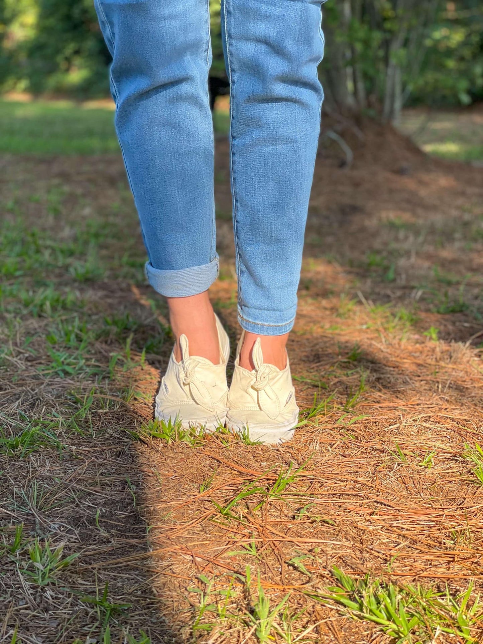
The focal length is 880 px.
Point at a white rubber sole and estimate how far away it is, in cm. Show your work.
Pixel: (264, 431)
Opposite edges: (227, 428), (294, 432)
Size in the image = sqrt((294 - 227)^2 + (432 - 428)^2) = 67 px
Actual size ≈ 9.2 cm
Depth = focal length * actual size / size in the image = 880 * 9.2 / 67 = 120.8 cm
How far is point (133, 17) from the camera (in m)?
1.027
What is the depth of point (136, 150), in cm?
110.5
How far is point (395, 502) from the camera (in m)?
1.086
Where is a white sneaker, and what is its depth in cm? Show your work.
Pixel: (194, 387)
Opposite edges: (182, 425), (219, 320)
Size in the image = sqrt((219 - 182)^2 + (425 - 320)^2) = 111 px
Actual size ≈ 15.4 cm
Depth = focal length * actual size / size in the image = 880 * 15.4 / 111 = 122.1 cm
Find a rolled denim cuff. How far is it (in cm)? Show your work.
Pixel: (183, 279)
Opposite edges: (149, 282), (217, 275)
Size in the image = sqrt((217 - 149)^2 + (282 - 275)^2) = 68 px
Actual size ≈ 9.0 cm
Depth = focal length * actual size / size in the image = 880 * 9.0 / 68 = 116.5 cm
